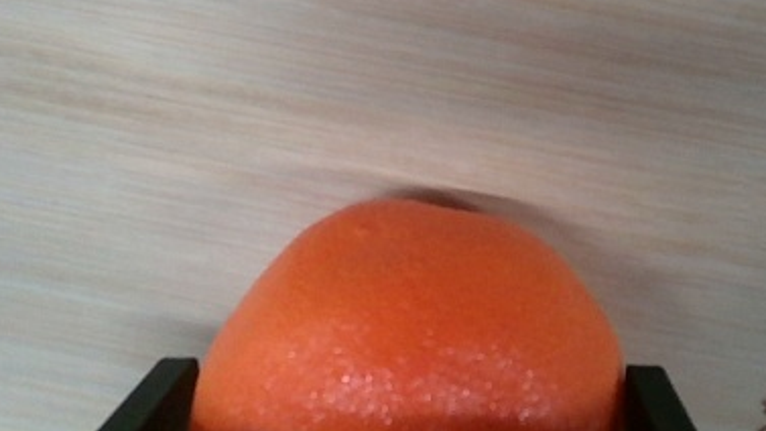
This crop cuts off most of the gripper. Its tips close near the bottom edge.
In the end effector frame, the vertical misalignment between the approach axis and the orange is 2.5 centimeters up.
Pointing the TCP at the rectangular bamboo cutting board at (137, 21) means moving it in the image up.
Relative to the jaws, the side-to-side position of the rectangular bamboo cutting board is 5.4 centimeters left.
